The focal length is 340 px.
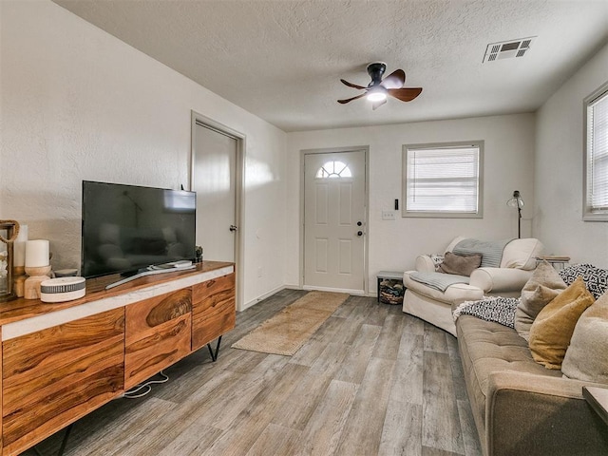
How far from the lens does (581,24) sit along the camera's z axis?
2.22 m

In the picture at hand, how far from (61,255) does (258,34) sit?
198cm

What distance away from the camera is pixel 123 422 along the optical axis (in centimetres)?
189

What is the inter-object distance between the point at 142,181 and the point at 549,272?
117 inches

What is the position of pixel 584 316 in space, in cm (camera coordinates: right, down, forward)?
(117, 37, 139)

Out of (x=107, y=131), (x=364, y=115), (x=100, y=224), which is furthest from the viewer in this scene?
(x=364, y=115)

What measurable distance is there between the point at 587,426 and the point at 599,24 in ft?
8.31

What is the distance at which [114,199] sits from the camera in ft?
6.48

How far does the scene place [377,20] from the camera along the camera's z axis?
7.23 ft

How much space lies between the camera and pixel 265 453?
1656 mm

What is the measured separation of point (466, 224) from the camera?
178 inches

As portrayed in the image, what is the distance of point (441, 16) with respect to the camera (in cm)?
217

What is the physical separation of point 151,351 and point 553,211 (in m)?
3.97

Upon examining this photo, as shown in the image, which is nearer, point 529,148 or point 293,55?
point 293,55

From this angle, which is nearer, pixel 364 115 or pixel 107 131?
pixel 107 131

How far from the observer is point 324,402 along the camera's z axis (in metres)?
2.12

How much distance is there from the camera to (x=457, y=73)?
3.03 m

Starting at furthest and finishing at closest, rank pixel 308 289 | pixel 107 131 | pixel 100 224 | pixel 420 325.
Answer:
pixel 308 289 → pixel 420 325 → pixel 107 131 → pixel 100 224

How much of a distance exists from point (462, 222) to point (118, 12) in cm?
429

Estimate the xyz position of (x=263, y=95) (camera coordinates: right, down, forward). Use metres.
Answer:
(-0.43, -1.43, 3.61)

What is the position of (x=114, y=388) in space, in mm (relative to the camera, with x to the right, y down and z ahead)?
(-1001, 846, 1772)

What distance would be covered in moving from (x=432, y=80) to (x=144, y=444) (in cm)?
355

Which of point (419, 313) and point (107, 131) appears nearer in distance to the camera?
point (107, 131)
